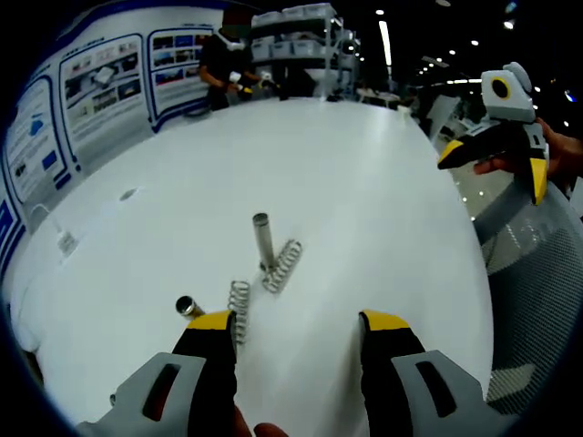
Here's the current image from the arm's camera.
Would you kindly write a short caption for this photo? Yellow-tipped grippers at a white table with small metal parts.
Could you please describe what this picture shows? A wide-angle view shows a gripper with yellow-tipped fingers over a white table holding small metal cylinders and coil springs, with another handheld gripper at the right and information panels in the background.
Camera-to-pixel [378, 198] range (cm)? 25.1 cm
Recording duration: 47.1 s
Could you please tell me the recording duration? 47.1 s
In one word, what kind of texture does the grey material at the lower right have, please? Mesh
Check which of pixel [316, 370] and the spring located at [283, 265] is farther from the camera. The spring located at [283, 265]
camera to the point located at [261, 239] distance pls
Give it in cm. 14.1 cm
